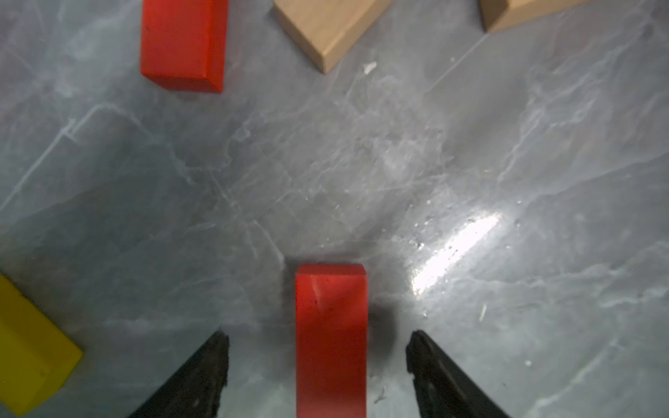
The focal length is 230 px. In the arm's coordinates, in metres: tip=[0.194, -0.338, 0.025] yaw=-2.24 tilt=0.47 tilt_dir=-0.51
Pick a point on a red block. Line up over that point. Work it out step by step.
Red block: pixel (331, 336)
Going straight down, the gripper lands at: (324, 342)
Gap right in the picture ≈ 0.003 m
Gap up in the picture ≈ 0.004 m
Picture right, in the arm's axes = (cos(yaw), sin(yaw)) = (cos(-2.24), sin(-2.24)) = (-0.620, -0.784)
Picture up, in the arm's axes = (-sin(yaw), cos(yaw)) = (0.784, -0.620)
Move = gap right · picture right + gap up · picture up = 0.003 · (-0.620, -0.784) + 0.004 · (0.784, -0.620) = (0.001, -0.005) m
Goal = tip + move = (0.194, -0.338) + (0.001, -0.005) = (0.195, -0.343) m
Length of the move = √(0.001² + (-0.005)²) = 0.005 m
Lined up to begin with (within 0.02 m)? 0.005 < 0.02, so yes
